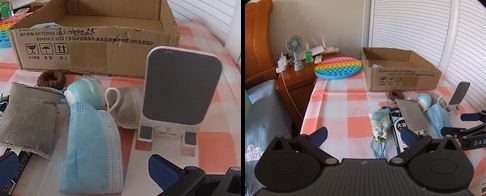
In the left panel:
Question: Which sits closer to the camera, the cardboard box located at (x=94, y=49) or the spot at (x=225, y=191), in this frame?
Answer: Out of the cardboard box located at (x=94, y=49) and the spot at (x=225, y=191), closest to the camera is the spot at (x=225, y=191).

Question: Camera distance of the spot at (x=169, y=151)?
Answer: The estimated depth of the spot at (x=169, y=151) from the camera is 20.7 centimeters.

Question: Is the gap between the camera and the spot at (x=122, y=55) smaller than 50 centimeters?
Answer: Yes.

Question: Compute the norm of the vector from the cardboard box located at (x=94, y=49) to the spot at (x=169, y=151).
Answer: The direct distance between the cardboard box located at (x=94, y=49) and the spot at (x=169, y=151) works out to 17.0 centimeters.

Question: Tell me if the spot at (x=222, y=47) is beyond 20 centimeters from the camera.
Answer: Yes.

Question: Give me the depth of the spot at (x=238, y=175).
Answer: As far as I can tell, the spot at (x=238, y=175) is 7.9 centimeters from the camera.

